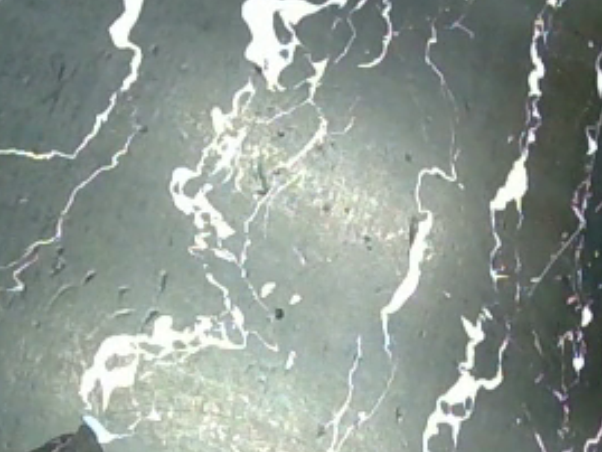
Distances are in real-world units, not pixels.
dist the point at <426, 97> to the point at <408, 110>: 1.2 centimeters
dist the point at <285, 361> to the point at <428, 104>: 13.1 centimeters
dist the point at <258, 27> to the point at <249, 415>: 15.3 centimeters
